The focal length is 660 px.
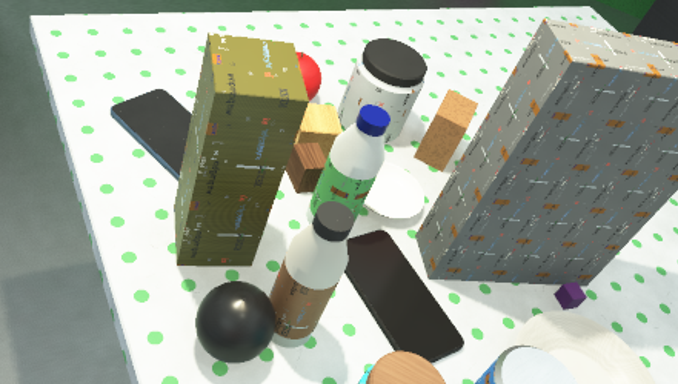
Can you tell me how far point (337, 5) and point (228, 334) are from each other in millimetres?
2327

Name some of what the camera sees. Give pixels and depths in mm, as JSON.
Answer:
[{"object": "ball", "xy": [235, 321], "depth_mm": 527}, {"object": "cube", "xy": [569, 295], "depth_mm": 719}, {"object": "box", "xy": [580, 154], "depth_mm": 586}]

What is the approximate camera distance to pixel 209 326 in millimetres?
531

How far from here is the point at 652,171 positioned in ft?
2.037

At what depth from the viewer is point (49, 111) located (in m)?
1.825

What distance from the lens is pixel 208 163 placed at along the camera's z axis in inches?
20.65

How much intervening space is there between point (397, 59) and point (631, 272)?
1.238 ft

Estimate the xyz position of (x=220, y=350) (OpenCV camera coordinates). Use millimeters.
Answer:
(-94, 126, 532)

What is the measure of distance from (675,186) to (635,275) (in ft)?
0.627

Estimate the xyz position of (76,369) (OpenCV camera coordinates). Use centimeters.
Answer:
(-54.0, 36.3, 137.5)

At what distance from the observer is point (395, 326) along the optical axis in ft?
2.091

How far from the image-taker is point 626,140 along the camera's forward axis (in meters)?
0.582

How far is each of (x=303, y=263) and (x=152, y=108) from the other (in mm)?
320

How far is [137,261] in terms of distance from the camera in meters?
0.609

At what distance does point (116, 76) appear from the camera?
768 mm
